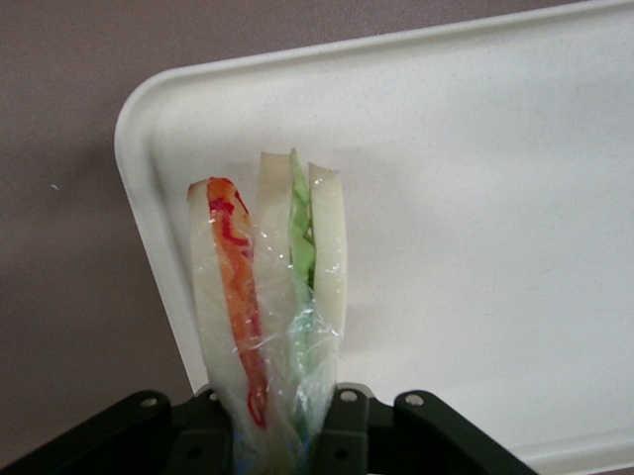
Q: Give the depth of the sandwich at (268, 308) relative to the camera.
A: 10.3cm
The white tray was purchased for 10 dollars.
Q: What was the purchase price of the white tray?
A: 10 dollars.
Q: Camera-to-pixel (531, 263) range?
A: 20.3cm
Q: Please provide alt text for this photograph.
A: Black gripper jaws hold a sandwich in clear wrapping over a white tray.
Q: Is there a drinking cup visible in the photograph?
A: No, there is not.
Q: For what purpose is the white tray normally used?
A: Holding or serving food.
